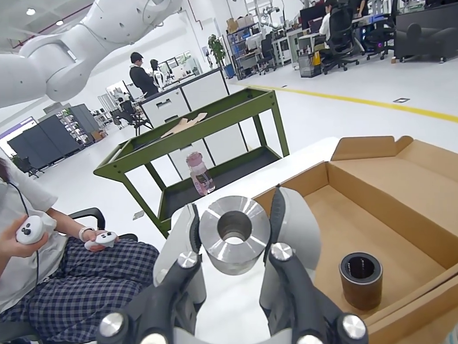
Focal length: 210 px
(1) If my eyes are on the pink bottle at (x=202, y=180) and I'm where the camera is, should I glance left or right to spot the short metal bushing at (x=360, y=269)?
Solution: right
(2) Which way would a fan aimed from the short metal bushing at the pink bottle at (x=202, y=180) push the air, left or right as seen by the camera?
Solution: left
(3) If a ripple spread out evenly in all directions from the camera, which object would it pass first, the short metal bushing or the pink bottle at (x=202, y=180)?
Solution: the short metal bushing
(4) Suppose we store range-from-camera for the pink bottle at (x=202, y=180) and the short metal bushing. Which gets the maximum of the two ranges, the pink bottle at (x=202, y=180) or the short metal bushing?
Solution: the pink bottle
